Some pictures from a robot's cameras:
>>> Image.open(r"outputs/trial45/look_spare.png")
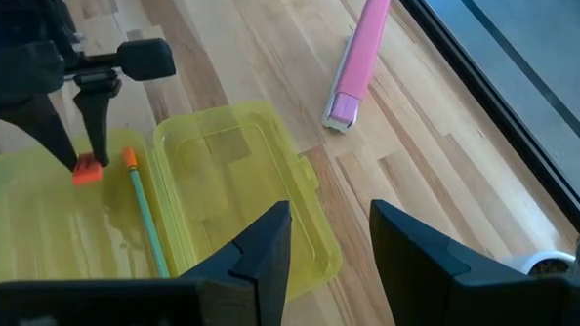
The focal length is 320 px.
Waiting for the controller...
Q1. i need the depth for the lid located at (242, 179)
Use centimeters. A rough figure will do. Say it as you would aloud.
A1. thirty-six centimetres

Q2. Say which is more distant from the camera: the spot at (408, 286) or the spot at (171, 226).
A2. the spot at (171, 226)

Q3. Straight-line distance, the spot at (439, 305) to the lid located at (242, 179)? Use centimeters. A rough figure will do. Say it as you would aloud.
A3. thirty-one centimetres

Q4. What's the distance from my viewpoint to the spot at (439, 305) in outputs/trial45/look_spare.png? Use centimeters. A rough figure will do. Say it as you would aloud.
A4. six centimetres

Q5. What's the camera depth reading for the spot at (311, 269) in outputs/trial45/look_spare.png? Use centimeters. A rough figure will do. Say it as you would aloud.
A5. thirty-two centimetres

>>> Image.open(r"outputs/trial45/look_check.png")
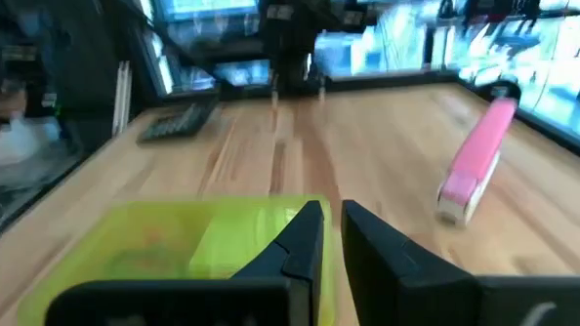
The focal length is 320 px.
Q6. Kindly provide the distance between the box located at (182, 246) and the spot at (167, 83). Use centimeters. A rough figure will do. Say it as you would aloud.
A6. fifty-five centimetres

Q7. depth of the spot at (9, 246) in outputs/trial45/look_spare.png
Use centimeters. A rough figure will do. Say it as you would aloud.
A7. thirty-one centimetres

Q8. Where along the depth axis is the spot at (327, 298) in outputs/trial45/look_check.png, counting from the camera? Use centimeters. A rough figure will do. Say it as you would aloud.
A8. twenty-six centimetres

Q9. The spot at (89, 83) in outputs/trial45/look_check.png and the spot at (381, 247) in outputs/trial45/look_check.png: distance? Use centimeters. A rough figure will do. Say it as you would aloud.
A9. ninety-one centimetres

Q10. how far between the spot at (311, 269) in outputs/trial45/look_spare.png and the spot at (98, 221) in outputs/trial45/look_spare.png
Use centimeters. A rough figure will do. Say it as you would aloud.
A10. twenty-two centimetres

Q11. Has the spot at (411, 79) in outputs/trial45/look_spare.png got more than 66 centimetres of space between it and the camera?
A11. no

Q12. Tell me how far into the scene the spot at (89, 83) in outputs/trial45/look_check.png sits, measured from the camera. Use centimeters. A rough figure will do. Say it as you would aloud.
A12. seventy-nine centimetres

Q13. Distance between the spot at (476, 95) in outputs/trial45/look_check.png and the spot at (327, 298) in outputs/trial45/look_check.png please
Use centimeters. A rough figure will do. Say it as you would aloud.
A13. fifty-eight centimetres

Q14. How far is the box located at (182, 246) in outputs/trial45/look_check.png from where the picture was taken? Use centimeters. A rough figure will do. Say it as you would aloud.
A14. thirty-three centimetres

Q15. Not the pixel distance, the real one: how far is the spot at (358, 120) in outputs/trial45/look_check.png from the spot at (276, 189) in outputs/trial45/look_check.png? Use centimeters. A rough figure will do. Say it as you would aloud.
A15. twenty-five centimetres

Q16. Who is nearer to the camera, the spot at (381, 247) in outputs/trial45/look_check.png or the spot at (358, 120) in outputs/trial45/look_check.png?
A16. the spot at (381, 247) in outputs/trial45/look_check.png

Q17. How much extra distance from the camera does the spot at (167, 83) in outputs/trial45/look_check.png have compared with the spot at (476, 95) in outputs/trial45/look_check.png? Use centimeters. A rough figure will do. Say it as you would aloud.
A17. thirteen centimetres

